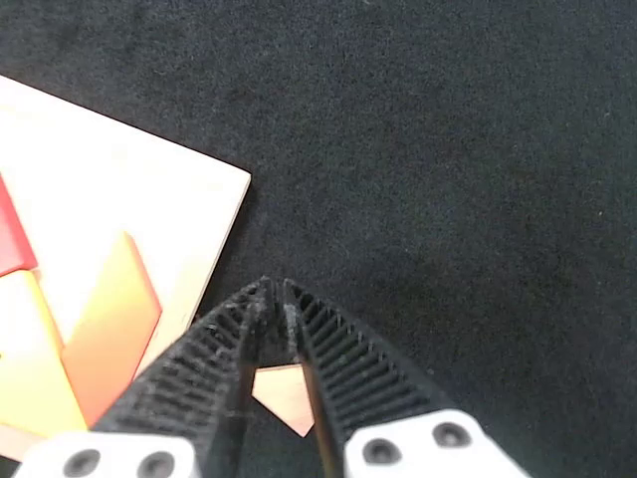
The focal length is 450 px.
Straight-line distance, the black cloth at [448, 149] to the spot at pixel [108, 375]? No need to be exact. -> It's about 0.16 m.
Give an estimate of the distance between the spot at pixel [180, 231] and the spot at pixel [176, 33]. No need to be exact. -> That's roughly 0.08 m.
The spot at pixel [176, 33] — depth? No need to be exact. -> About 0.19 m.
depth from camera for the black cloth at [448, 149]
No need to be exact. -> Looks like 0.19 m.
